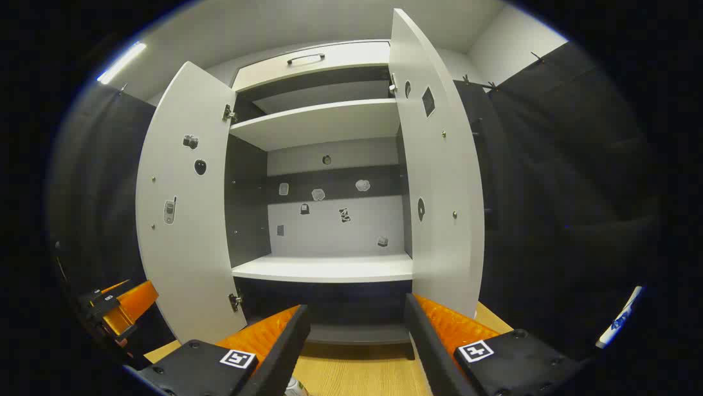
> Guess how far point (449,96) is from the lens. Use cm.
That's 18.8 centimetres.
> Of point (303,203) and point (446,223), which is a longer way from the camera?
Farther: point (303,203)
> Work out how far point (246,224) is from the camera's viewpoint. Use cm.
The camera is 60.4 centimetres from point (246,224).
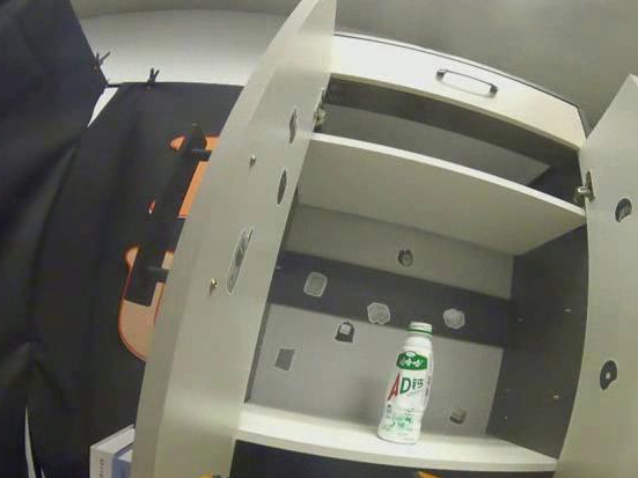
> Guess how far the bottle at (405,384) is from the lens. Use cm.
That's 47.6 centimetres.
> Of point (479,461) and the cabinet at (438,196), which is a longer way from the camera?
Farther: the cabinet at (438,196)
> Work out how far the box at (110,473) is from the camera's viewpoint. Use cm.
The camera is 33.7 centimetres from the box at (110,473).
